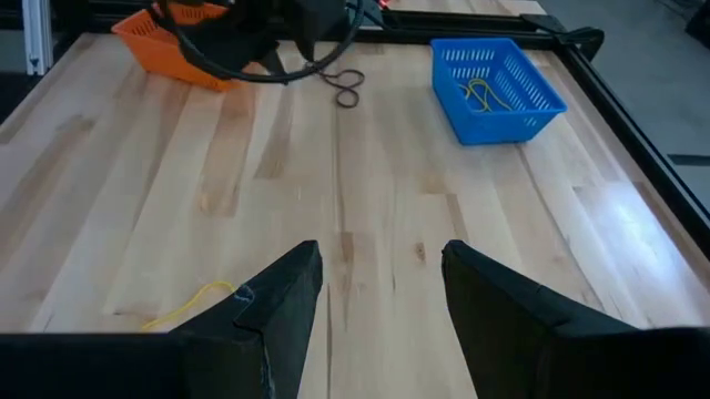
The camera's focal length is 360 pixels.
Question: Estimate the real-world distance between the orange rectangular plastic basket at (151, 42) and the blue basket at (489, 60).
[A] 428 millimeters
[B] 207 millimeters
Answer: A

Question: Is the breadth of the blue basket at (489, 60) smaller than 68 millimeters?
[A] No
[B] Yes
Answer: A

